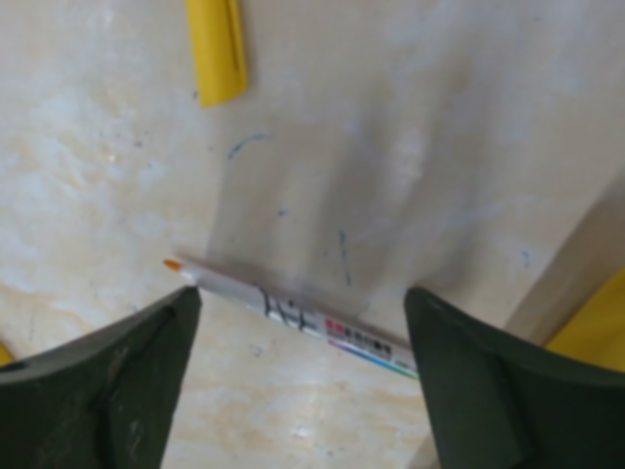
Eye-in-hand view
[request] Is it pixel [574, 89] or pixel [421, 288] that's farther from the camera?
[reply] Pixel [421, 288].
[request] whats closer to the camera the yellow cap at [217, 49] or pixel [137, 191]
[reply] The yellow cap at [217, 49].
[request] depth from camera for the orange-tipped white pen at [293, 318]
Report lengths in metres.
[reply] 0.156 m.
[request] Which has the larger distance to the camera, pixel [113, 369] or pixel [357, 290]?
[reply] Pixel [357, 290].
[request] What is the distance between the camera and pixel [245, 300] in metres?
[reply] 0.156 m.
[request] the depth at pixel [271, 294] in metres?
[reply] 0.158 m.
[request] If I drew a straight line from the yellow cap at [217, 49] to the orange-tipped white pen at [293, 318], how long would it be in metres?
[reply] 0.100 m.
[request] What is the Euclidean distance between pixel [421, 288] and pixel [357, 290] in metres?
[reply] 0.026 m.
